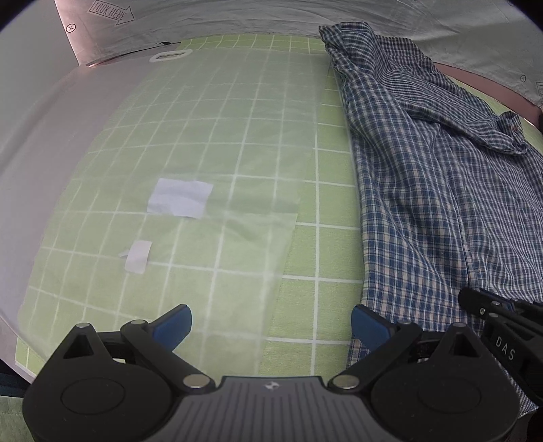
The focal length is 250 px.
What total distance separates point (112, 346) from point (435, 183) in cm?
27.1

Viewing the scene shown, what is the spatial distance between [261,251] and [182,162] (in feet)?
0.421

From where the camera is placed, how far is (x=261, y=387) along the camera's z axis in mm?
59

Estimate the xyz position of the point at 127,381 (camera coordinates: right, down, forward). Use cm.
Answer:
(-3.9, 3.6, 5.4)

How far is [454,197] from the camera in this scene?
20.3 centimetres

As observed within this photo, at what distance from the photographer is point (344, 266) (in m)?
0.190

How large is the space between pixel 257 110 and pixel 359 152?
136 millimetres

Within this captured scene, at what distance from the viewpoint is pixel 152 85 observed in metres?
0.321

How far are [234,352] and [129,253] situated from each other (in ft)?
0.396

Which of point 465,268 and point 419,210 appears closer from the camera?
point 465,268

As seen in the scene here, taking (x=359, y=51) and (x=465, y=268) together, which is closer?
(x=465, y=268)

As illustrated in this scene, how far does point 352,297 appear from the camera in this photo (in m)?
0.179

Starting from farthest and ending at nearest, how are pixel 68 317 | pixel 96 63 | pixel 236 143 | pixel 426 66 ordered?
pixel 96 63 → pixel 426 66 → pixel 236 143 → pixel 68 317

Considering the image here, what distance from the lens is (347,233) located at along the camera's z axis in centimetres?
20.2

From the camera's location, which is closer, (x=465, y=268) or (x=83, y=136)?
(x=465, y=268)

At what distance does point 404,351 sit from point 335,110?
11.66 inches

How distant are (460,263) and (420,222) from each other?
0.050 metres

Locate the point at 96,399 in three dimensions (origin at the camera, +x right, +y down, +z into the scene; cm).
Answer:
(-4.4, 3.8, 4.3)

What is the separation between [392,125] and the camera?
22.3 centimetres

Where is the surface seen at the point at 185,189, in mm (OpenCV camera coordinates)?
(-79, -53, 220)

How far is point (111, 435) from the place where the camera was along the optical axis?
1.35 inches

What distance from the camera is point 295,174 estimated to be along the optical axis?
22.9 cm

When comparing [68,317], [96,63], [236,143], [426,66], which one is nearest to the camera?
[68,317]
